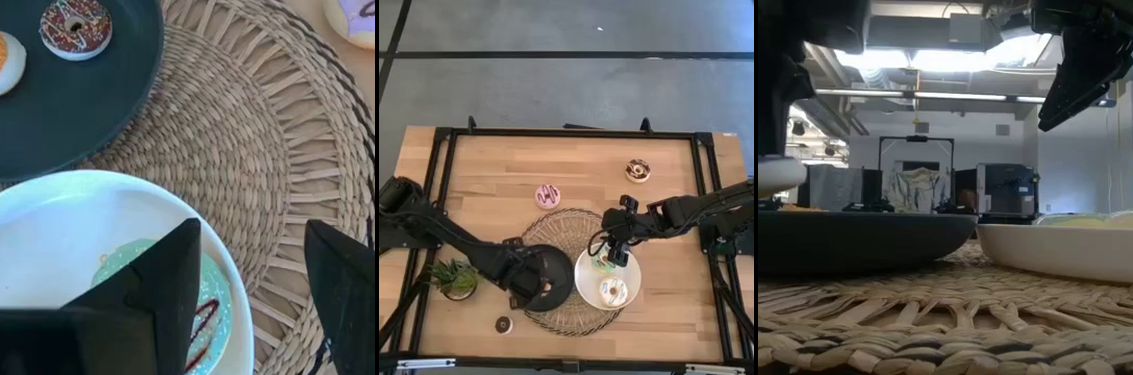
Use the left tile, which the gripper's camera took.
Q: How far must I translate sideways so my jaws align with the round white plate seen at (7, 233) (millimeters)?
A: left by 145
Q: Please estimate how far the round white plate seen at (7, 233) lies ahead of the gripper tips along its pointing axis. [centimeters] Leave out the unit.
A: 10.6
